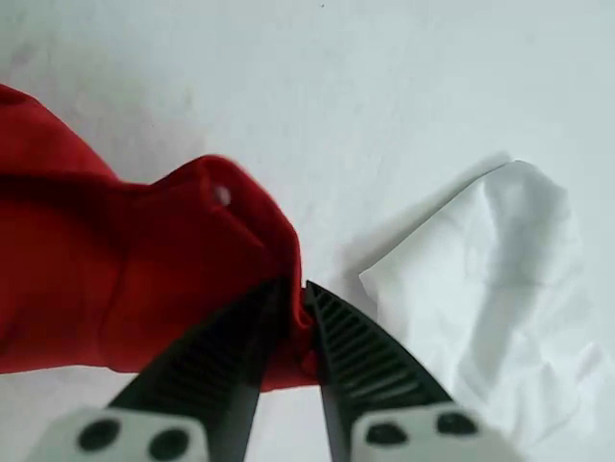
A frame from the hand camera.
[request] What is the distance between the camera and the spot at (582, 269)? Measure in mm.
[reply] In camera coordinates, the spot at (582, 269) has a depth of 274 millimetres.
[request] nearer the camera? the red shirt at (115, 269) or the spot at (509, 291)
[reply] Of the red shirt at (115, 269) and the spot at (509, 291), the lower depth value goes to the red shirt at (115, 269).
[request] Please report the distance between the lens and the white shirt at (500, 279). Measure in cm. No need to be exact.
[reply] The white shirt at (500, 279) sits 27 centimetres from the camera.
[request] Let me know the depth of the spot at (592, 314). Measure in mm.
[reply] The z-distance from the camera to the spot at (592, 314) is 296 millimetres.
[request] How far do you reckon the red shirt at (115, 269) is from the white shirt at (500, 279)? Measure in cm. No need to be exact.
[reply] In the real scene, the red shirt at (115, 269) and the white shirt at (500, 279) are separated by 21 centimetres, point to point.
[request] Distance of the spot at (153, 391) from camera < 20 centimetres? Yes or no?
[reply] yes
